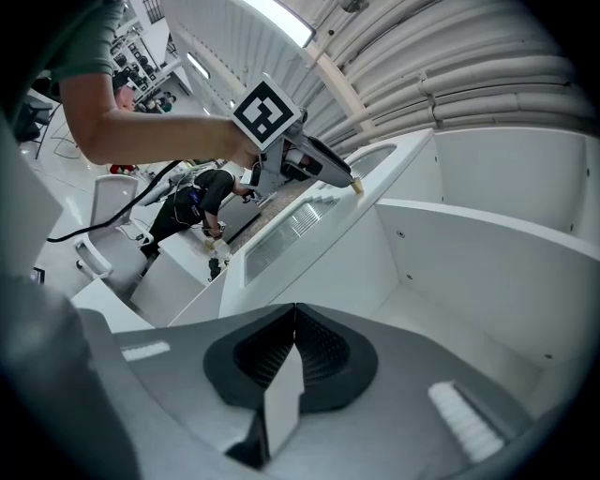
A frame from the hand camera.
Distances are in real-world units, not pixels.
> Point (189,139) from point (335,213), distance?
23.4 cm.
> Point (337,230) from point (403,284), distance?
25.6 cm.
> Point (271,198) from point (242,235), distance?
131.8 cm.
